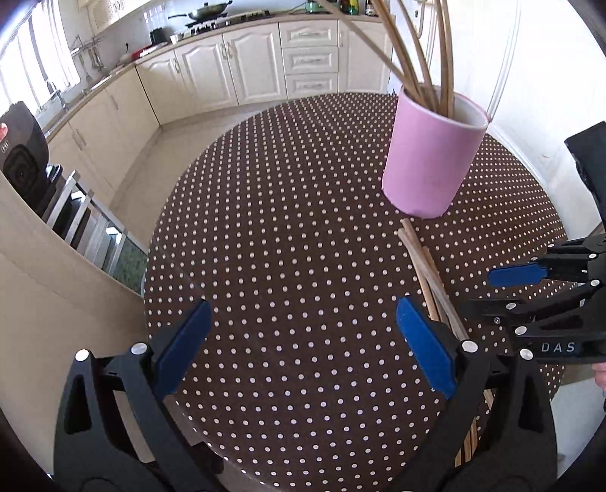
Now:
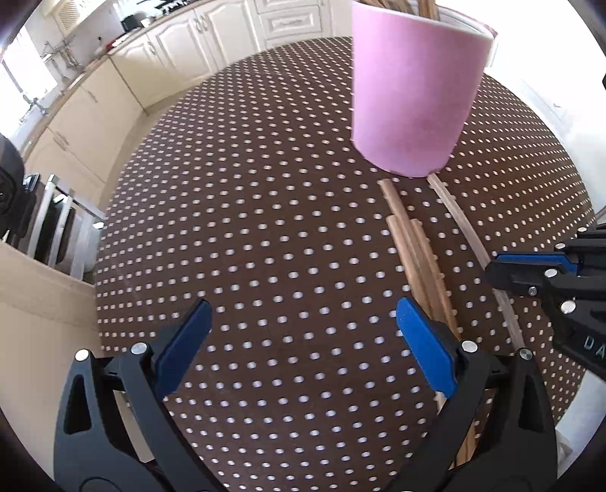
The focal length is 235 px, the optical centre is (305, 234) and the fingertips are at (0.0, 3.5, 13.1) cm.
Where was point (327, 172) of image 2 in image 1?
[361, 211]
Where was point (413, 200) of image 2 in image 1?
[425, 238]
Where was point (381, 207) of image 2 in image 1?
[402, 241]
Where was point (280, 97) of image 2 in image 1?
[314, 143]
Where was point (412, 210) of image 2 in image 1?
[425, 245]
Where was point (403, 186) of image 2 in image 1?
[417, 225]
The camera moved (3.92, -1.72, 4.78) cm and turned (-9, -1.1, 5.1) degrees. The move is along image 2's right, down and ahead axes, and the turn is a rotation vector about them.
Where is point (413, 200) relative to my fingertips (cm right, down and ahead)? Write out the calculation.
Same point in image 1: (425, 238)
Lens distortion: too large to triangulate
Estimated depth ≈ 13.9 cm
Right of the camera ≈ 6.9 cm
Down from the camera ≈ -2.2 cm
From the fingertips = (right, down, depth) - fingertips = (6.9, -2.2, 13.9) - (0.0, 3.5, 13.1) = (6.9, -5.7, 0.8) cm
Would the fingertips close on that exact spot? no
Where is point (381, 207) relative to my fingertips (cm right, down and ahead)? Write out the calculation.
Same point in image 1: (402, 241)
Lens distortion: too large to triangulate
Estimated depth ≈ 13.9 cm
Right of the camera ≈ 4.7 cm
Down from the camera ≈ -1.7 cm
From the fingertips = (right, down, depth) - fingertips = (4.7, -1.7, 13.9) - (0.0, 3.5, 13.1) = (4.7, -5.2, 0.8) cm
Would the fingertips close on that exact spot? no
